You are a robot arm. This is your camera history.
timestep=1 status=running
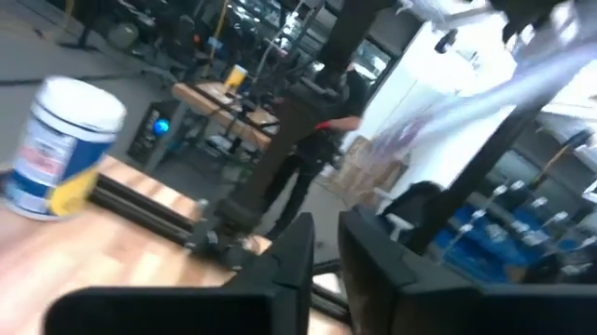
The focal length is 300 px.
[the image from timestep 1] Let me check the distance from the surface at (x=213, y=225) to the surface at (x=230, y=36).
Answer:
4.193 metres
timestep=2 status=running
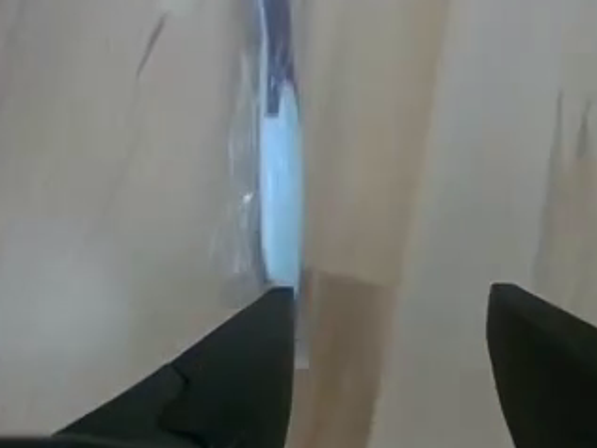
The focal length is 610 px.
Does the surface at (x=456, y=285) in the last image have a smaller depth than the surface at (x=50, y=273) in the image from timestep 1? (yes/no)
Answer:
yes
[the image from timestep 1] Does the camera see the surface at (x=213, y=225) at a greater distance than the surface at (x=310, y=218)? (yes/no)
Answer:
yes
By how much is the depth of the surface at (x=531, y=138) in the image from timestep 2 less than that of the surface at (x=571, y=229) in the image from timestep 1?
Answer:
4.230 metres
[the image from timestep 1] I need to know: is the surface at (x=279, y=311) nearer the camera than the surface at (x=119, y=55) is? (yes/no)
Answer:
yes
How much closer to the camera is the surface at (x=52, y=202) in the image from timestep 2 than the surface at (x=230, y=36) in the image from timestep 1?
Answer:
4.079 metres
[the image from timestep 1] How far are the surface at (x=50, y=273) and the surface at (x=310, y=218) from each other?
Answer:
0.495 metres
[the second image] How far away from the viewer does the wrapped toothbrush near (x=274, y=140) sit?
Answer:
0.171 metres
